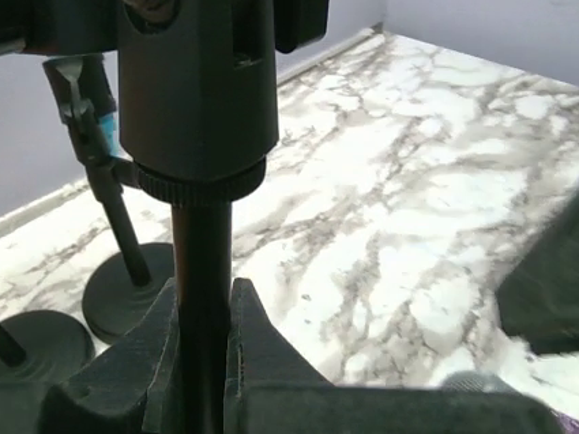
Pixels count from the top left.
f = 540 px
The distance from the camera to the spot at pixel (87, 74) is 13.8 in.
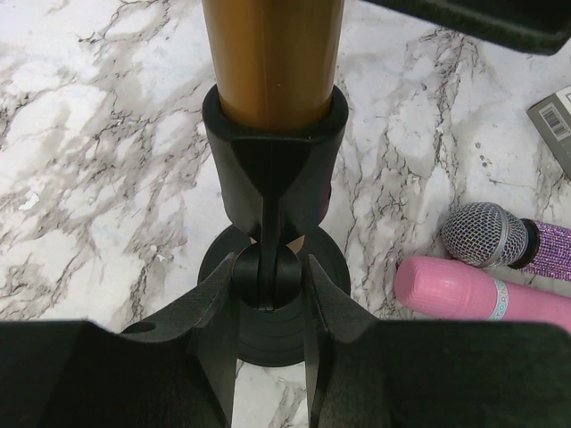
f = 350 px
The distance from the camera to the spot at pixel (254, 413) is 9.7 in.
